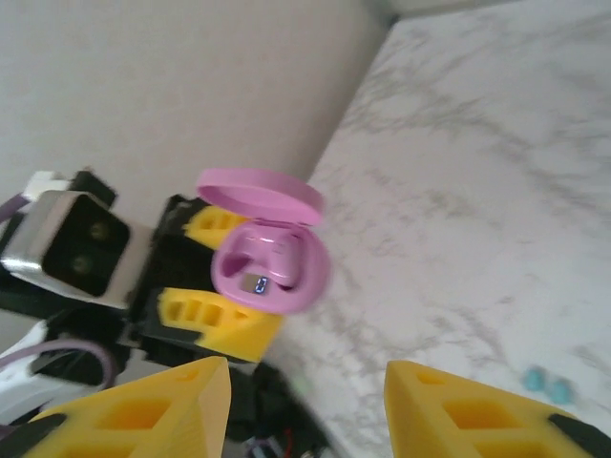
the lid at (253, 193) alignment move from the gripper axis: left by 2.2 cm, then up by 2.1 cm
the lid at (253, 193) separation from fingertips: 7.6 cm
